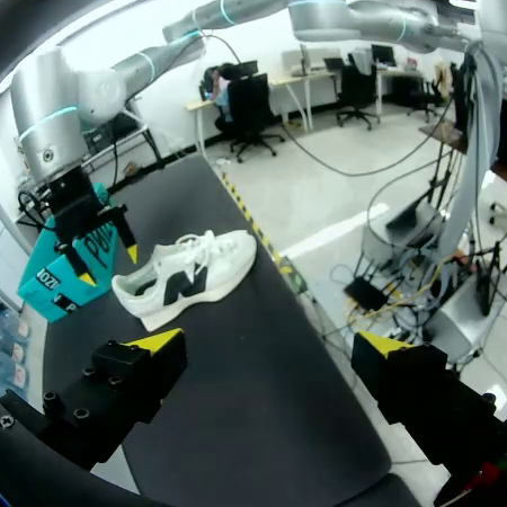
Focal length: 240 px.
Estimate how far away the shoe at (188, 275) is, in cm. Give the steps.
Real size ≈ 11.5 cm
Endpoints: (175, 244), (200, 301)
Size in pixels = √((200 − 175)² + (301 − 244)²) = 62 px
Distance = focal length × real size ÷ size in pixels = 240 × 11.5 ÷ 62 = 44.5 cm
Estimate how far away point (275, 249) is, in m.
1.557
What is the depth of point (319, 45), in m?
2.639
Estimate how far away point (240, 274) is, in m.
0.447
